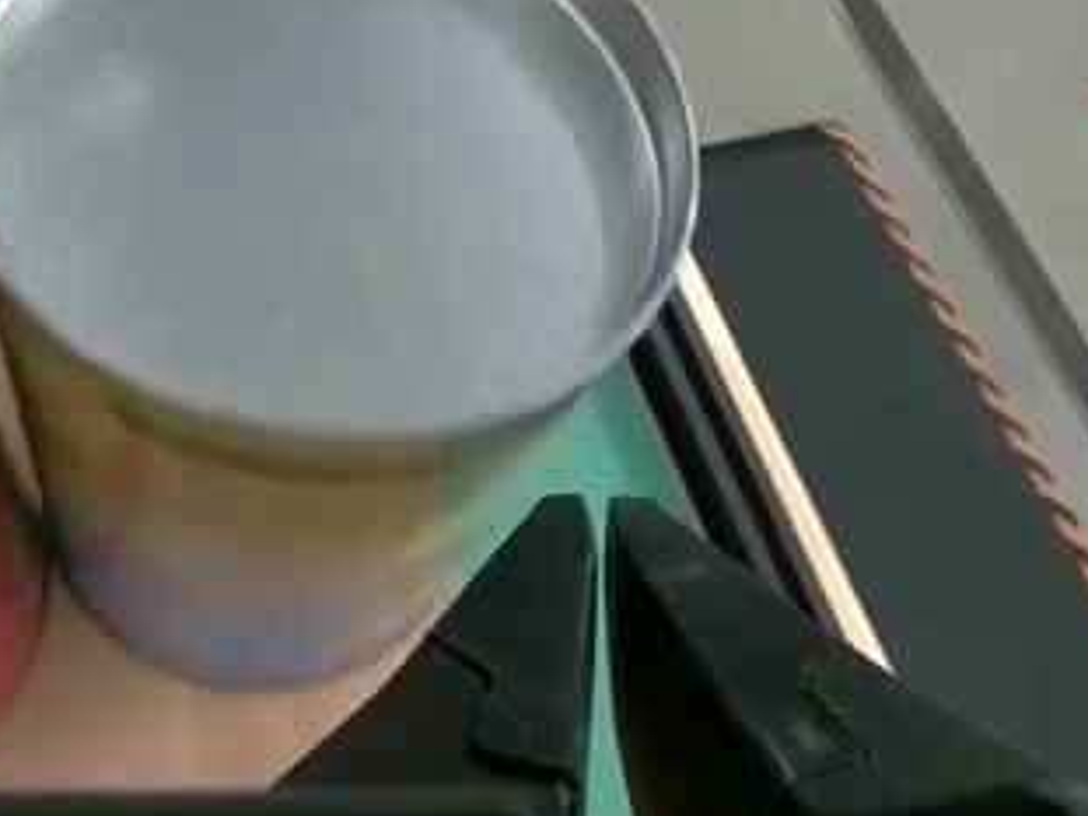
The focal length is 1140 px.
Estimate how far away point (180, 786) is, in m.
0.162
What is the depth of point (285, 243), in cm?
9.8
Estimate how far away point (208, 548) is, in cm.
11.1
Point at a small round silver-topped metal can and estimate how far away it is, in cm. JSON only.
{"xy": [320, 141], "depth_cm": 10.3}
